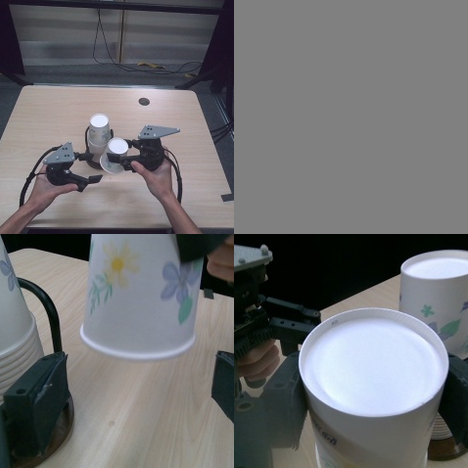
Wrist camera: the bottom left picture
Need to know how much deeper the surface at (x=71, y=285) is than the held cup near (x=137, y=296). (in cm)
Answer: approx. 34.6cm
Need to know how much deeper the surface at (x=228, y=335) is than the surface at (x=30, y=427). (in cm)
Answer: approx. 29.0cm
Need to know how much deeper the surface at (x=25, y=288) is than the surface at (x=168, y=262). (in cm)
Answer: approx. 5.5cm
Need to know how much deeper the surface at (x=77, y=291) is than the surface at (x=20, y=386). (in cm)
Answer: approx. 36.1cm
